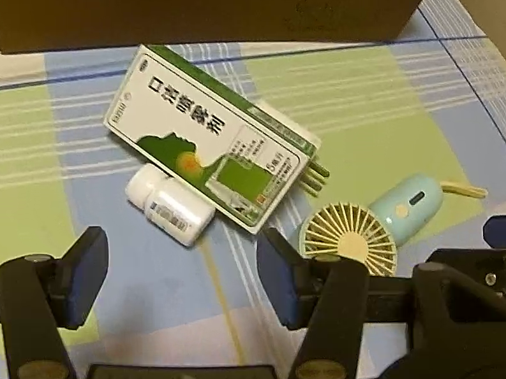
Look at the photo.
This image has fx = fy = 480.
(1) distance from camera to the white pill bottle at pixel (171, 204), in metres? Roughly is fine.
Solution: approx. 0.26 meters
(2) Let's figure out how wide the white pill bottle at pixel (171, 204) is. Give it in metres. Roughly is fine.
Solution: approx. 0.03 meters
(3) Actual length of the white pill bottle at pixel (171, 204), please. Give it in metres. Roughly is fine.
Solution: approx. 0.05 meters
